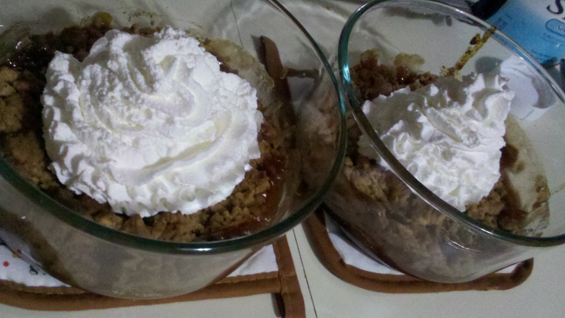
Question: For the log: distance between the brown sugar crumble seen at (30, 158) and the whipped cream swirl seen at (148, 123) in centimeters?
Answer: 4.4 centimetres

Question: I'd like the distance from the camera to the brown sugar crumble seen at (30, 158). In centimeters, please.
Answer: 21.9 centimetres

Question: How far is the brown potholder seen at (401, 279) from where the picture was taken in centimeters?
Answer: 29.2 centimetres

Question: From the camera, how far is the whipped cream swirl seen at (148, 123) in centimeters?
Answer: 22.4 centimetres

Question: What distance is there between pixel (285, 74) and pixel (156, 143) in centimeters?
Answer: 9.4 centimetres

Question: Pixel (478, 48) and pixel (156, 143): which of them is farther from the lens?
Answer: pixel (478, 48)

